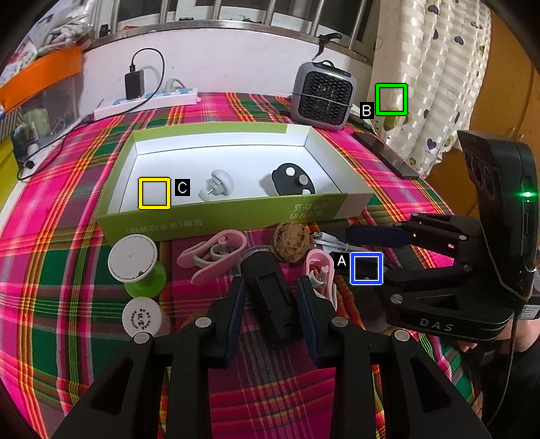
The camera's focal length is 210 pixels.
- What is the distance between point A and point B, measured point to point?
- 20.1 inches
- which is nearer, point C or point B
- Point C
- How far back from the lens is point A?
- 5.1 inches
